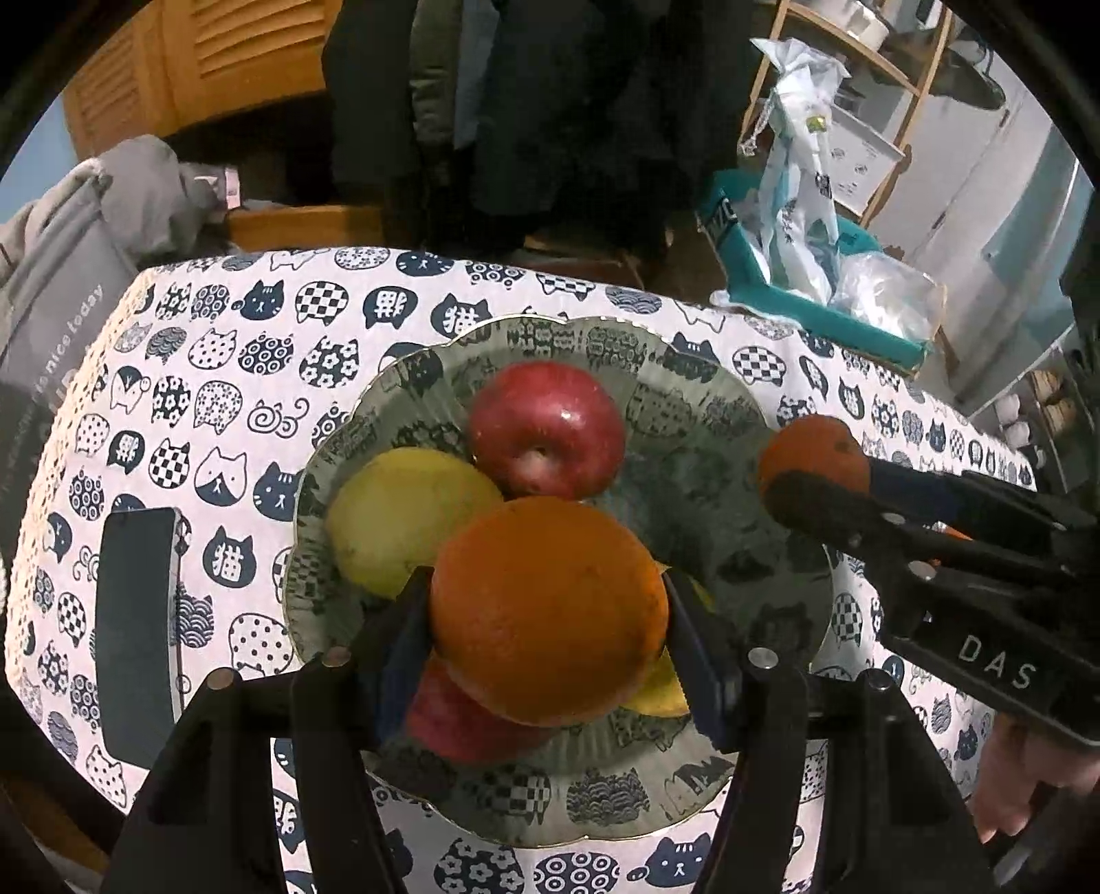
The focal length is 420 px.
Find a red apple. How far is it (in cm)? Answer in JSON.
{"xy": [546, 431], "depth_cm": 17.3}
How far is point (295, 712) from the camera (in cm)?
5.3
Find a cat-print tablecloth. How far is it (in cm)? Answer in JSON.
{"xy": [227, 344], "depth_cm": 22.0}
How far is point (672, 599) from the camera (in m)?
0.099
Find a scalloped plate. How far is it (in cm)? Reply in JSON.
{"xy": [695, 384], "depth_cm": 21.9}
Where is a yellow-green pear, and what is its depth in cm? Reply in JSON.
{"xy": [404, 518], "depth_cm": 15.0}
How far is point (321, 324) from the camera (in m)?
0.239
